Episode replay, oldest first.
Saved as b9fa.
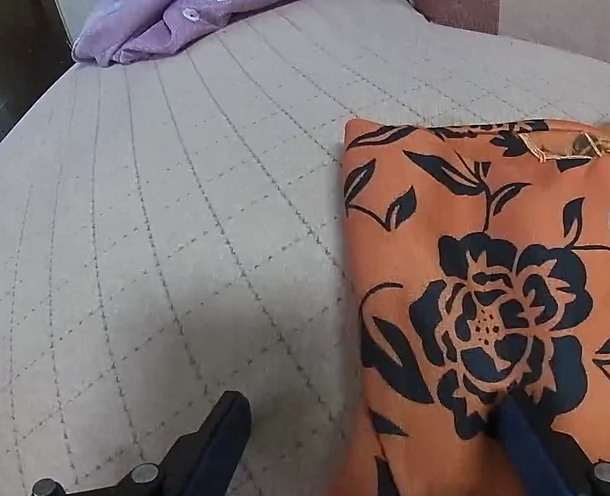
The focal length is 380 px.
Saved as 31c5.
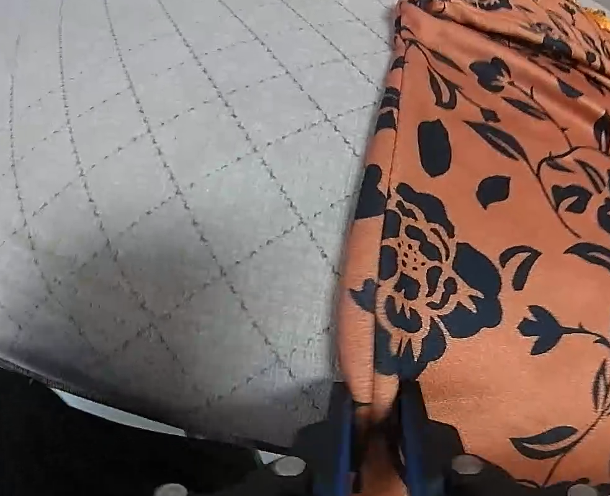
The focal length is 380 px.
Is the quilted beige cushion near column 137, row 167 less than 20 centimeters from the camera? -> yes
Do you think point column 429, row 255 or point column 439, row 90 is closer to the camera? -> point column 429, row 255
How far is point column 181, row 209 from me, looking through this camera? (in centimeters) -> 14.2
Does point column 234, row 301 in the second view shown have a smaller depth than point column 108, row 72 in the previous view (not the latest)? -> yes
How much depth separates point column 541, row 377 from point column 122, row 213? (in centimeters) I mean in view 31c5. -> 2.2
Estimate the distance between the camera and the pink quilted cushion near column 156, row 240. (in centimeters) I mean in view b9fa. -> 18.5
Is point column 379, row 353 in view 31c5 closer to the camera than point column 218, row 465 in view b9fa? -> no
